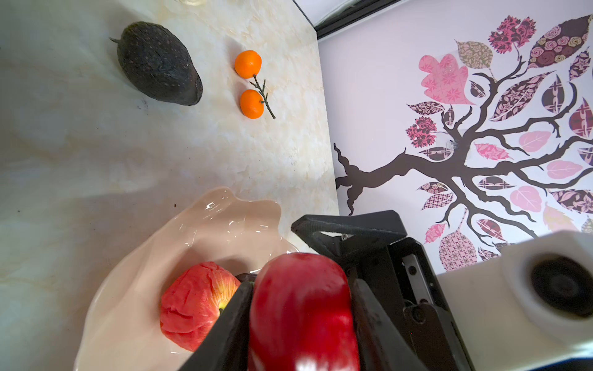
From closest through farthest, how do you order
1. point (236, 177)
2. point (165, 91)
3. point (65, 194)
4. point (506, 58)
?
point (65, 194) → point (165, 91) → point (236, 177) → point (506, 58)

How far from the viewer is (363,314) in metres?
0.072

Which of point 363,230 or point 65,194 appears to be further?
point 65,194

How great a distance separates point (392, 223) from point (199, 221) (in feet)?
0.584

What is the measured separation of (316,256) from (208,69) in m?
0.295

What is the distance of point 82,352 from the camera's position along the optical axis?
0.397 ft

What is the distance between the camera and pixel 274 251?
0.307 m

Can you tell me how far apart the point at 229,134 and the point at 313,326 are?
11.21 inches

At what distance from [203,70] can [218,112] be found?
0.053 metres

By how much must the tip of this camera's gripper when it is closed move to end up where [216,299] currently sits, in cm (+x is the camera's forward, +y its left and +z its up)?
(8.7, 7.2, -5.0)

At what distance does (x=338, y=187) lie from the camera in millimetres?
765

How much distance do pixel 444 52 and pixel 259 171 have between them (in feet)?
2.035

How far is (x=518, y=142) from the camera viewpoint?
52.5 cm

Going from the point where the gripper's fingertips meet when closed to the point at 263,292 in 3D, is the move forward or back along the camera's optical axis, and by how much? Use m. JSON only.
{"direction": "back", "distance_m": 0.017}

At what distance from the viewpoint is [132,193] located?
195mm

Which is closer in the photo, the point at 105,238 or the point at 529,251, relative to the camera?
the point at 529,251

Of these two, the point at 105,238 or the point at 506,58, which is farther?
the point at 506,58

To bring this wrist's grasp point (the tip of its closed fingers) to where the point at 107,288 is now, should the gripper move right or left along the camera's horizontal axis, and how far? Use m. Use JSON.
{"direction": "left", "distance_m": 0.114}

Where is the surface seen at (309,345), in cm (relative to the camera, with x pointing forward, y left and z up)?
(6.7, -0.3, -5.1)

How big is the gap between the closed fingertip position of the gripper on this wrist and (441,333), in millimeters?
83

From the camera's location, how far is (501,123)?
0.539 metres

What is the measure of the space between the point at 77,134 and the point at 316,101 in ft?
1.769

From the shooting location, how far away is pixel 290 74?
498mm

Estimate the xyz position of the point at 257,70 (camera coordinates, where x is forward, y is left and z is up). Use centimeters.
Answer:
(33.0, 6.9, 15.8)

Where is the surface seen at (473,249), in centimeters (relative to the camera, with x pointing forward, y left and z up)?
(58.6, -49.0, -19.2)

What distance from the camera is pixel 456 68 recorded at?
0.577 meters

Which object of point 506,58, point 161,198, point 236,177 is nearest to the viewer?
point 161,198
